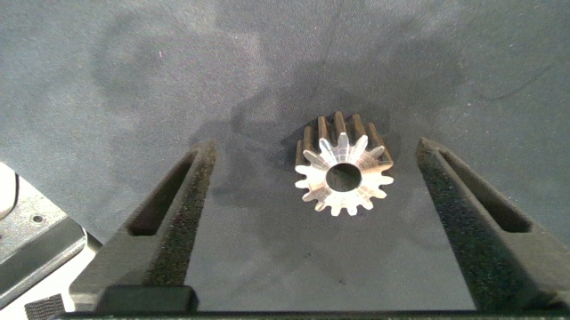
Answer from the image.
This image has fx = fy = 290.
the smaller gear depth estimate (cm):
13
